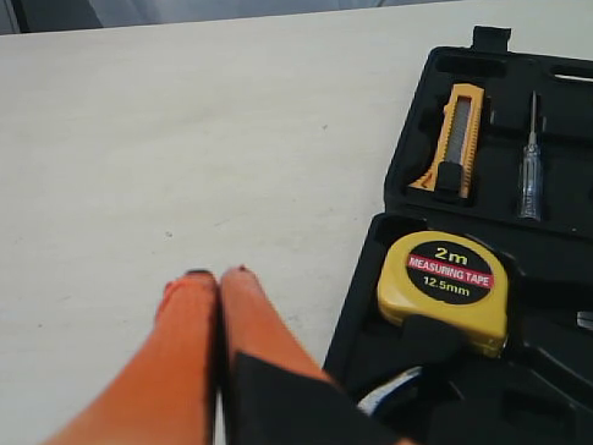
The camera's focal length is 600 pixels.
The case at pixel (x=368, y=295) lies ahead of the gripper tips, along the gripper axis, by 17.4 centimetres.
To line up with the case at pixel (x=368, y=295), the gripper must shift right.
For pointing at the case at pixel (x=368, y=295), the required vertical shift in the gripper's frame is down.
